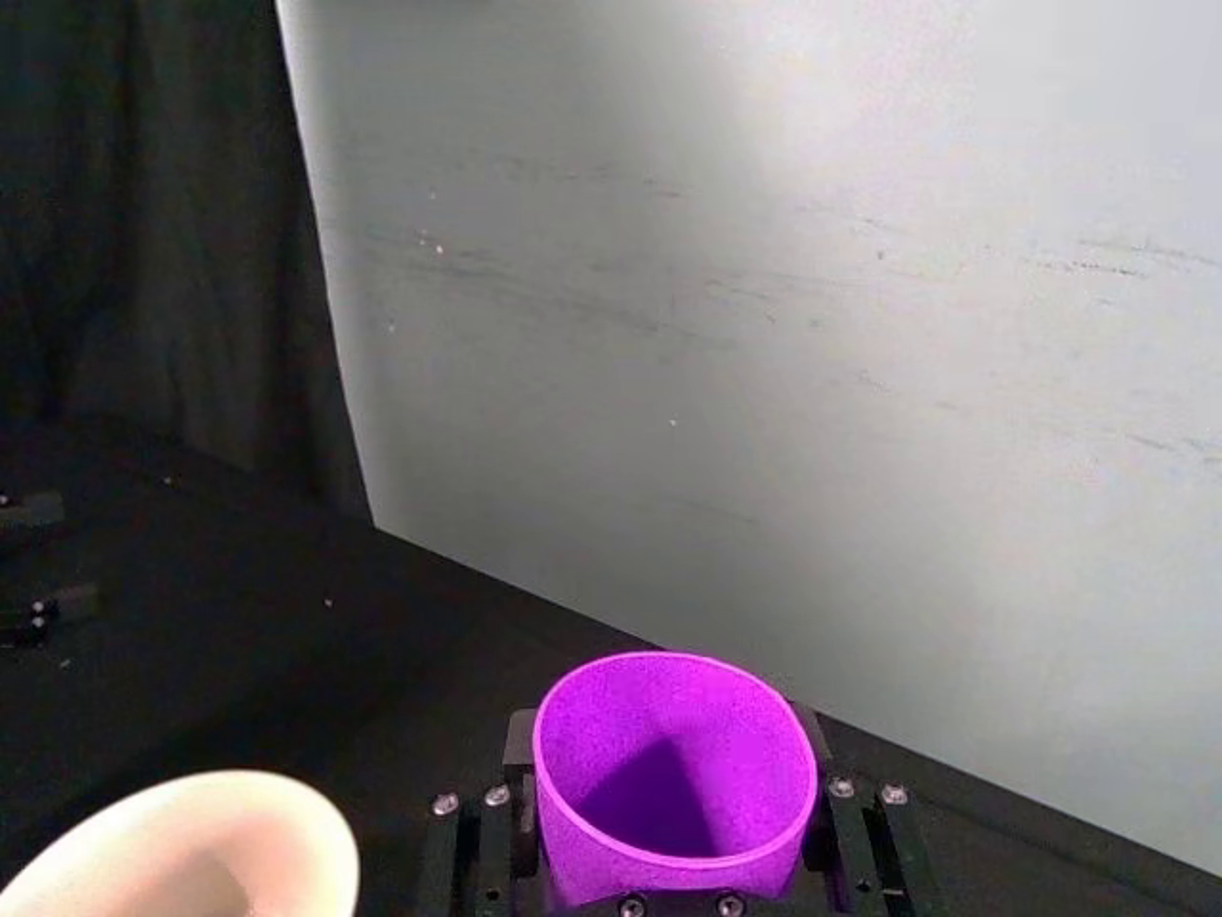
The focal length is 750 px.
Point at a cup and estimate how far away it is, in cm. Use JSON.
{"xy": [226, 841], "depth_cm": 33.8}
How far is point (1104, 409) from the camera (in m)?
0.607
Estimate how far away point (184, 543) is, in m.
0.622
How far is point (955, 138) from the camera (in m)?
0.590
